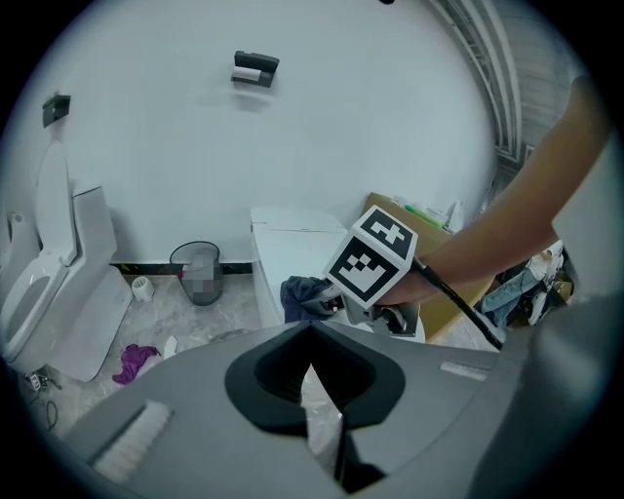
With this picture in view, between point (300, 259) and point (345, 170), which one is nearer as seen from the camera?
point (300, 259)

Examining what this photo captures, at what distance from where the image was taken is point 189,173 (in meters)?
0.499

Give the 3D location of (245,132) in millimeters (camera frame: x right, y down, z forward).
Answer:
(-276, -496, 493)

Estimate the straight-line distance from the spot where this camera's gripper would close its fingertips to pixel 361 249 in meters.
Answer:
0.068

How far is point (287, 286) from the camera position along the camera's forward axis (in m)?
0.255

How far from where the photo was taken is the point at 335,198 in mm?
837

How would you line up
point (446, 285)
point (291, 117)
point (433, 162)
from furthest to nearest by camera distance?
point (433, 162)
point (291, 117)
point (446, 285)

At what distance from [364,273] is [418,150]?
48.60 inches

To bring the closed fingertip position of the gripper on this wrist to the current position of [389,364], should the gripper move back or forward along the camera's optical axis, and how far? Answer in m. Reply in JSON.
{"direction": "back", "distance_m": 0.058}

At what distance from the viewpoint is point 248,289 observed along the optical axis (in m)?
0.817

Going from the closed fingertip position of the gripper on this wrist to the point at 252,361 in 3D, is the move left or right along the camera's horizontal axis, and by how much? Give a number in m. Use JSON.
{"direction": "left", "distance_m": 0.035}

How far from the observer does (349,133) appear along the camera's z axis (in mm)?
628

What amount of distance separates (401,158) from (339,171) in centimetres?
48.7

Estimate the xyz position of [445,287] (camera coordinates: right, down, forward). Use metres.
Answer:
(0.134, 0.038, 0.115)

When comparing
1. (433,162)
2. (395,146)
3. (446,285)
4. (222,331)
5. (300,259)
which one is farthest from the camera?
(433,162)

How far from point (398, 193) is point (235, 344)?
124.8 centimetres

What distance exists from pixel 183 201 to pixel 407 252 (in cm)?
84.4

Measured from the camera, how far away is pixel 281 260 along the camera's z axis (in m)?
0.360

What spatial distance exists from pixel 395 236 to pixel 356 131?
2.615 ft

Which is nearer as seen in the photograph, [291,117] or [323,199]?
[291,117]

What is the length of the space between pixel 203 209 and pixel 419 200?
5.255 feet

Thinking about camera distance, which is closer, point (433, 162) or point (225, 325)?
point (225, 325)

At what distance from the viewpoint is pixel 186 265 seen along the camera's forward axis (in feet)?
2.142

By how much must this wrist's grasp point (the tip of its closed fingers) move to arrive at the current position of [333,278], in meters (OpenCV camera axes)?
(0.017, -0.022, 0.045)

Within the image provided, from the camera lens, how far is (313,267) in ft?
1.223

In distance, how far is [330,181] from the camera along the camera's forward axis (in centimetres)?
76.4

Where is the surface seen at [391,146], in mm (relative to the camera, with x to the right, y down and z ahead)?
(499, -639, 736)
